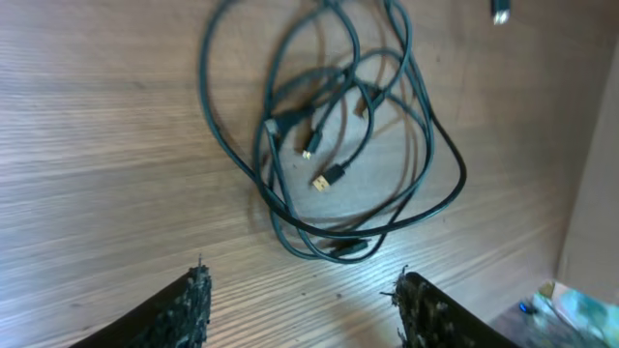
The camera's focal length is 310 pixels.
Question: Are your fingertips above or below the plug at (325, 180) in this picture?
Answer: below

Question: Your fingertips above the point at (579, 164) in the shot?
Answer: no

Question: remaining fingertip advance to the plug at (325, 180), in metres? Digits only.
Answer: 0.21

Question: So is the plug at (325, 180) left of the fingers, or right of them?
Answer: right

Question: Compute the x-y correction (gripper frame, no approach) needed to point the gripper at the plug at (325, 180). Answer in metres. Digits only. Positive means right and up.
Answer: 0.02, -0.07

